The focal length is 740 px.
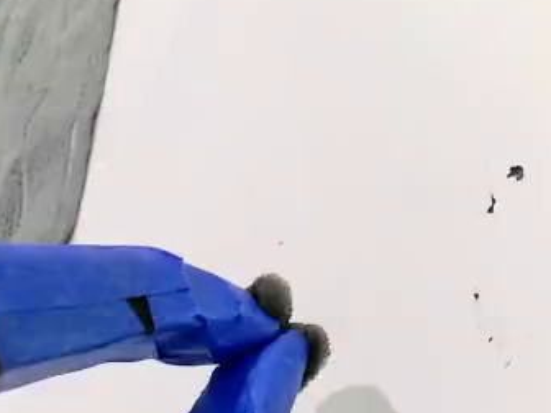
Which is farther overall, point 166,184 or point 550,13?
point 166,184

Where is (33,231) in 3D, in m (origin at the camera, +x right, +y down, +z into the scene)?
(-0.091, 0.010, 0.295)

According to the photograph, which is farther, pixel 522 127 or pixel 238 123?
pixel 238 123

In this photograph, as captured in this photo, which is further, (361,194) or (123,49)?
(123,49)

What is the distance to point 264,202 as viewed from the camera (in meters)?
0.214

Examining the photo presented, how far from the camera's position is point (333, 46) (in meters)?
0.225

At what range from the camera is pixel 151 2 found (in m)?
0.318

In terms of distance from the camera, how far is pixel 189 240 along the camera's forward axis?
22.9cm

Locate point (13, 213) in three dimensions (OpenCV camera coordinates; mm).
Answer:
(-104, 4, 312)

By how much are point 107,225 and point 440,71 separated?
0.427 ft

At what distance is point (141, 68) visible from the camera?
0.298 m

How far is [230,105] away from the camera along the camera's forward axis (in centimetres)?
24.8

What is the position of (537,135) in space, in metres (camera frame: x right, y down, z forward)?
(0.058, -0.016, 0.162)

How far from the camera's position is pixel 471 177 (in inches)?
6.66

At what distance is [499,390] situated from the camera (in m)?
0.141

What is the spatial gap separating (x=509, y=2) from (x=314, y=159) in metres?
0.065

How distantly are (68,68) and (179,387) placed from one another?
188 mm

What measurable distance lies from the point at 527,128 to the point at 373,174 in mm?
42

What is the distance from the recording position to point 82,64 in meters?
0.332

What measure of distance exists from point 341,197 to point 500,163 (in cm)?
4.5

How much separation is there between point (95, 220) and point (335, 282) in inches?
4.63
